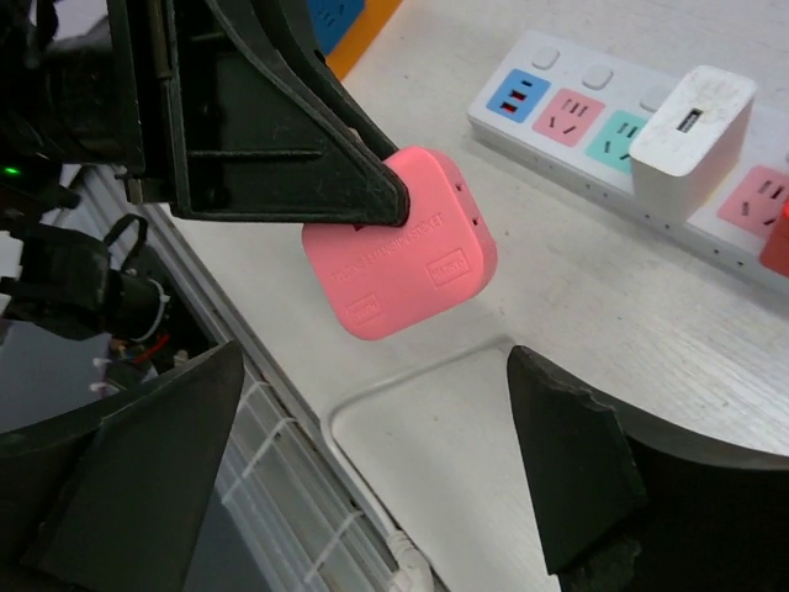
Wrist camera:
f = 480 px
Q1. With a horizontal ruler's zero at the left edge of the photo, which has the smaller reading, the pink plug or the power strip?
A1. The pink plug.

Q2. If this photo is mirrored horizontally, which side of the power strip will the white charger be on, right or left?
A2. Left.

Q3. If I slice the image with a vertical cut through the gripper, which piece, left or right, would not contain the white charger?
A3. Left.

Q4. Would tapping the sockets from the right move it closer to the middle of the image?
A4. Yes.

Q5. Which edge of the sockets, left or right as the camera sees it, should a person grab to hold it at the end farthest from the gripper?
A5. Right.

